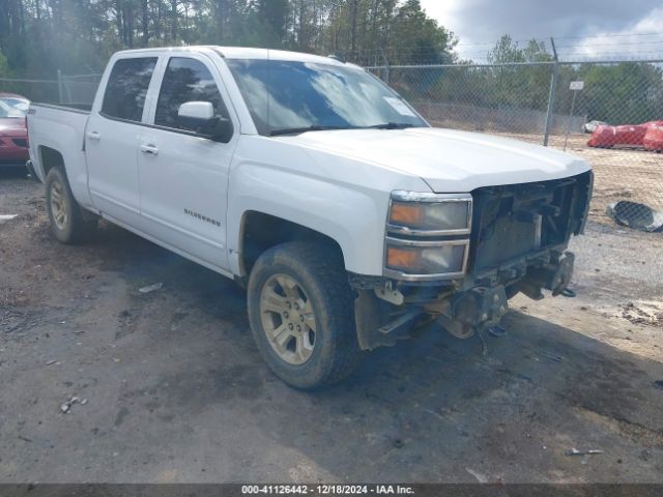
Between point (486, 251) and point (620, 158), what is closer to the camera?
point (486, 251)

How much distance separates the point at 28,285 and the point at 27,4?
3900cm

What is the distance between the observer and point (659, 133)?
21156 mm

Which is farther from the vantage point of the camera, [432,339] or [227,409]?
[432,339]

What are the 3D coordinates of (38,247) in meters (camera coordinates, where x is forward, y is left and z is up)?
(6.12, 3.25, 0.01)

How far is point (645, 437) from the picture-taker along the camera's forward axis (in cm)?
308

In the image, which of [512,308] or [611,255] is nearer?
[512,308]

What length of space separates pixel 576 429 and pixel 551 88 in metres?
5.88

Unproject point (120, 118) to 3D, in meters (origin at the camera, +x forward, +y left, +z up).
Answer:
(4.80, 1.84, 1.13)

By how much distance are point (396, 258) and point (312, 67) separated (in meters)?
2.18

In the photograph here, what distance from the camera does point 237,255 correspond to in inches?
142

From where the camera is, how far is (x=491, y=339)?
4207 millimetres

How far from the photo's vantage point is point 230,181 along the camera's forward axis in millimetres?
3504

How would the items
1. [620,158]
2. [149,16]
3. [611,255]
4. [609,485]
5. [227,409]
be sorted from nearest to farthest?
[609,485] < [227,409] < [611,255] < [620,158] < [149,16]

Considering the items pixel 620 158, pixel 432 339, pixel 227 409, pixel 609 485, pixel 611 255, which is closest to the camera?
pixel 609 485

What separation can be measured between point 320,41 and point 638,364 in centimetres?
4098

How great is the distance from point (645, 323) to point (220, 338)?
3.49 metres

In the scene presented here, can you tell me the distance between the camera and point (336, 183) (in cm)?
288

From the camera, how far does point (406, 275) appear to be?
266 centimetres

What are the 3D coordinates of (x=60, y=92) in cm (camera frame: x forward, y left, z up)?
(1664, 819, 471)

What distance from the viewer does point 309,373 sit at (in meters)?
3.25

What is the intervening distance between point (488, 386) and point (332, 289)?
51.0 inches

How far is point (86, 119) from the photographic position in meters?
5.26
